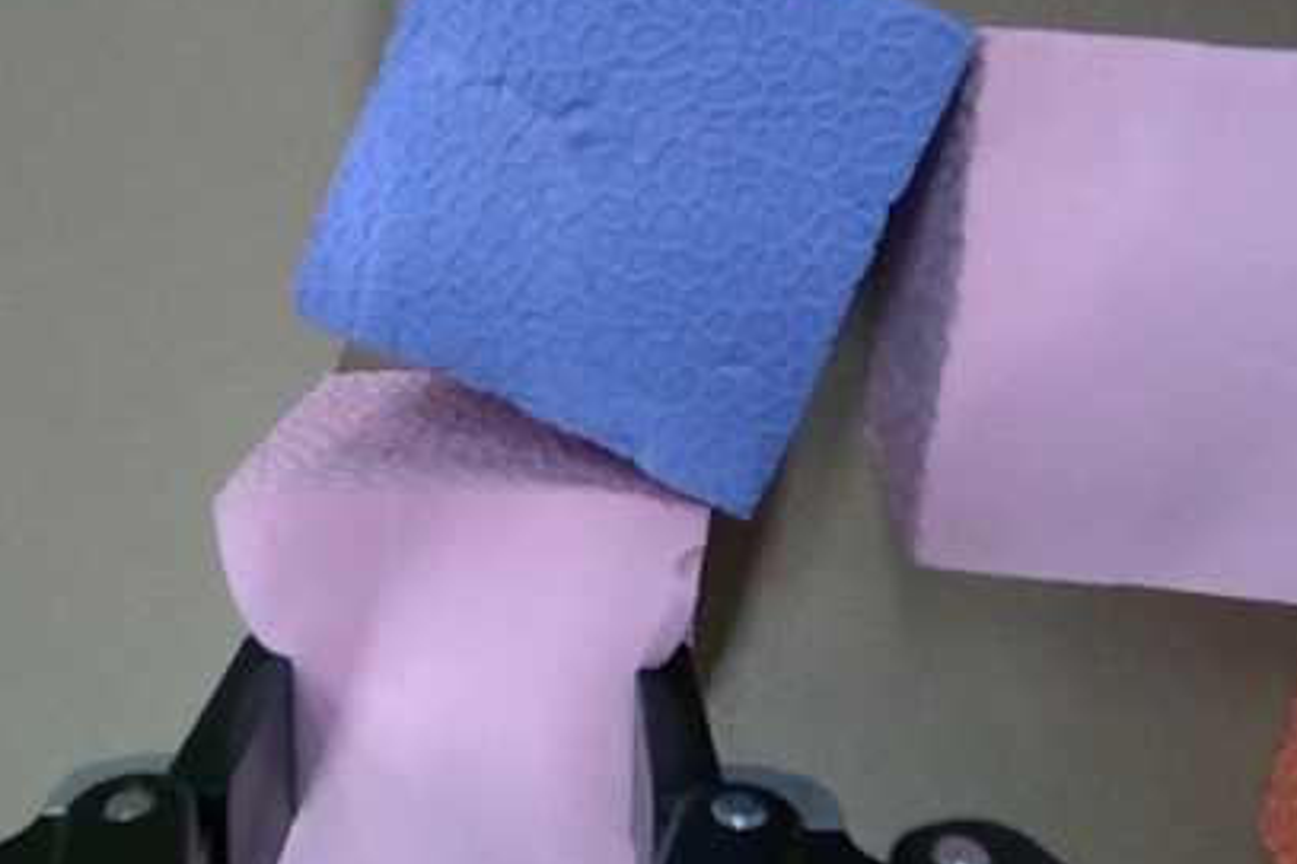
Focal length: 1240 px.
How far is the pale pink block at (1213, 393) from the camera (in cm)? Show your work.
Real span ≈ 5.6 cm
Endpoints: (1203, 592), (1233, 50)
Apparent span = √((1233 − 1203)² + (592 − 50)²) = 543 px
Distance from the camera = focal length × real span / apparent span = 1240 × 5.6 / 543 = 12.8 cm
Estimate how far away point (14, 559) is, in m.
0.221
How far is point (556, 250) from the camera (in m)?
0.138
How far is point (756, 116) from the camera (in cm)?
13.2
